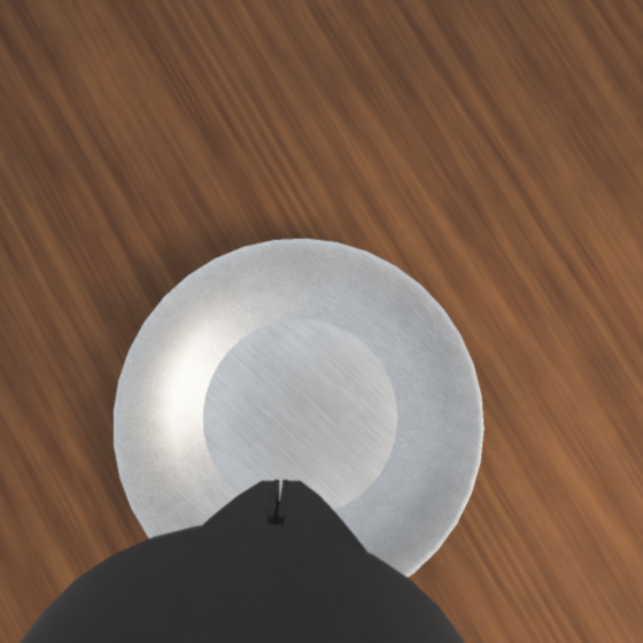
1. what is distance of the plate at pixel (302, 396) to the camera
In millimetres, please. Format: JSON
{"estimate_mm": 269}
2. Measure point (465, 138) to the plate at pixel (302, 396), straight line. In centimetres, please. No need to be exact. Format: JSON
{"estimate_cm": 18}
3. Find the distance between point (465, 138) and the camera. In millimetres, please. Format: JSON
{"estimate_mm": 283}
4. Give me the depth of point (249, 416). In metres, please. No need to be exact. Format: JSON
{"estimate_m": 0.27}
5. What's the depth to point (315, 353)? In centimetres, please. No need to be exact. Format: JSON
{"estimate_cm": 27}
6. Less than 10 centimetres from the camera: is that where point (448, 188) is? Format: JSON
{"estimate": false}
